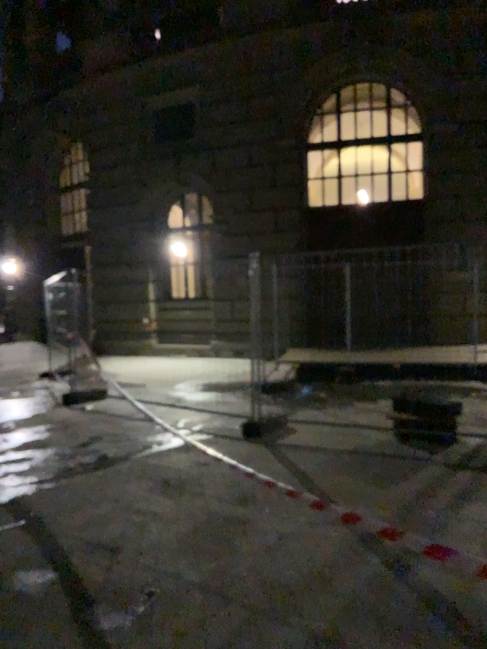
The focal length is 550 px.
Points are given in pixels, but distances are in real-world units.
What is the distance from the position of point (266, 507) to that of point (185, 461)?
4.32 ft

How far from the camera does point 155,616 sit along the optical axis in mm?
2477

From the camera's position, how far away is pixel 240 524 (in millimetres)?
3480

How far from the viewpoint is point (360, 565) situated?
294 cm

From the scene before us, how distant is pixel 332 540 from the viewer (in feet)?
10.7

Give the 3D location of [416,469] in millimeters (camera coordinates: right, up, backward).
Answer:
(1435, -1255, -4516)

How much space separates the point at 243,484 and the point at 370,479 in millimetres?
1010

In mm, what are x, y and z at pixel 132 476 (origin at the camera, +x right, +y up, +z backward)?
(-901, -1299, -4453)

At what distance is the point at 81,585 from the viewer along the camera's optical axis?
2752 mm

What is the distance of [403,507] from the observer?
3.83 metres

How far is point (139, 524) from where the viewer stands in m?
3.50

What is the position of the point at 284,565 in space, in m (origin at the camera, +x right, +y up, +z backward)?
(0.22, -1.34, -2.94)

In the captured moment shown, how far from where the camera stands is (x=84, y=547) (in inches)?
125

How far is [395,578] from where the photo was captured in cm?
281
